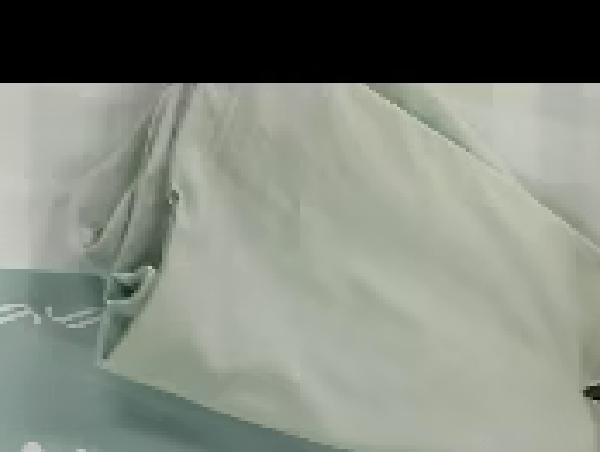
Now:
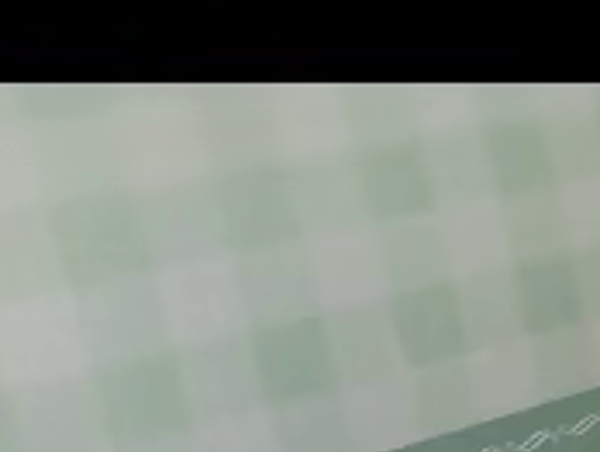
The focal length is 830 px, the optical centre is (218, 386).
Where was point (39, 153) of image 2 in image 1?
out of view
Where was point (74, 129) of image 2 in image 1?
out of view
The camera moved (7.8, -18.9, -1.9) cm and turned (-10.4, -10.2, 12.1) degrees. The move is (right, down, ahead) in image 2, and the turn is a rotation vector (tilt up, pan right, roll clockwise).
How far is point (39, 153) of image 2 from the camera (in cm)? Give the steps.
Match in image 1: out of view, so can't triangulate
Depth by eye ≈ 36.7 cm
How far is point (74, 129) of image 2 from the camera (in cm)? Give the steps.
Match in image 1: out of view, so can't triangulate
Depth by eye ≈ 37.3 cm
